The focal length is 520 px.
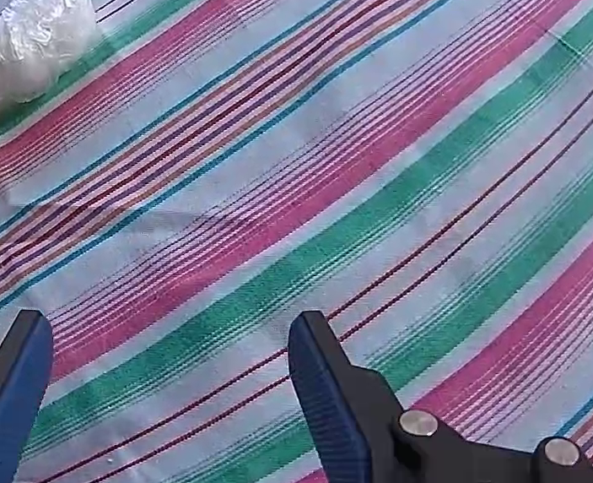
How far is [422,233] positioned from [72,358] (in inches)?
5.04

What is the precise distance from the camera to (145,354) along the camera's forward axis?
6.61 inches

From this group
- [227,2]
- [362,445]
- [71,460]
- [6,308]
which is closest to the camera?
[362,445]

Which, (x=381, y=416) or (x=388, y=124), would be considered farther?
(x=388, y=124)

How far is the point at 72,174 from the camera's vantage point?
0.637 ft

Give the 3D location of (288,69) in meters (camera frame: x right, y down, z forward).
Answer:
(-0.001, -0.067, 0.196)

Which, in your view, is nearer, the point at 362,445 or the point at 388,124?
the point at 362,445

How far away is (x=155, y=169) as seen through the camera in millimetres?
190

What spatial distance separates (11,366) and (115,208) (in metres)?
0.107

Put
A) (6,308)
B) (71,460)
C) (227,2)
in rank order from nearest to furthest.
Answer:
(71,460) → (6,308) → (227,2)

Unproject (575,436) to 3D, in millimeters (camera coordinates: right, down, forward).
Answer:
(92, 62, 140)

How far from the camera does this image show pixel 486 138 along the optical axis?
6.92 inches

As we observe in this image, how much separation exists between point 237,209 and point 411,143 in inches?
2.61

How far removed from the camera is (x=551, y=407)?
144mm

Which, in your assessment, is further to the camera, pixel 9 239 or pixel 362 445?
pixel 9 239

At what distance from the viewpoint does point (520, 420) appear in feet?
0.474

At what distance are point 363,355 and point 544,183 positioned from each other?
0.086m

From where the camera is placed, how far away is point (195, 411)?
0.159 m

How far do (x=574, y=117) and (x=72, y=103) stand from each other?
0.209 meters

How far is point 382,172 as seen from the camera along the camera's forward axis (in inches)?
6.99

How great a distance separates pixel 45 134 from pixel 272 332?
0.131m

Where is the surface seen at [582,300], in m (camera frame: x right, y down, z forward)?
(0.096, 0.021, 0.153)

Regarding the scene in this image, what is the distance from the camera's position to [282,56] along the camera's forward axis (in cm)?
20.0
